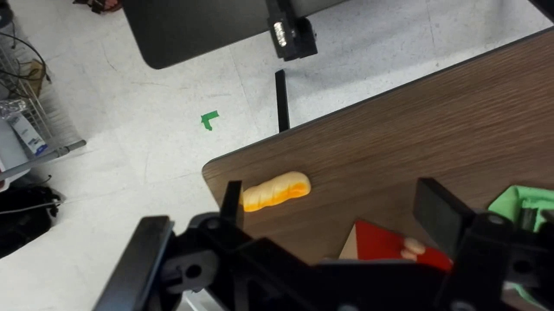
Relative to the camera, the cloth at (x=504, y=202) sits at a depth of 14.2 in.
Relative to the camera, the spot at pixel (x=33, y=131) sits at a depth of 53.5 in.
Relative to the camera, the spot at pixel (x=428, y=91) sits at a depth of 13.5 in.
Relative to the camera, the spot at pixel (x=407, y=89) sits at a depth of 13.7 in.
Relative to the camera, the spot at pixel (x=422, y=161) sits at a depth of 14.6 in.
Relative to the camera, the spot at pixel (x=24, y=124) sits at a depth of 52.7 in.
